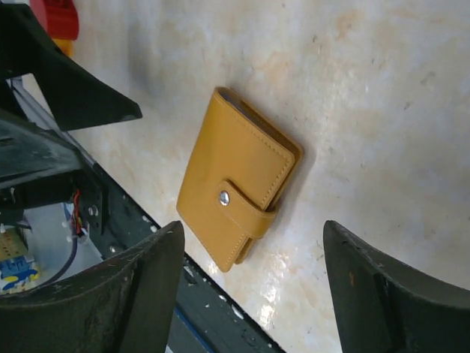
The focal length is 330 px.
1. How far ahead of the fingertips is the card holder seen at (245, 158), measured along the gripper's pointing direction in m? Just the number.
0.058
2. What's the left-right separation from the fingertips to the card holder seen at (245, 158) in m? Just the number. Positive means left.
0.006
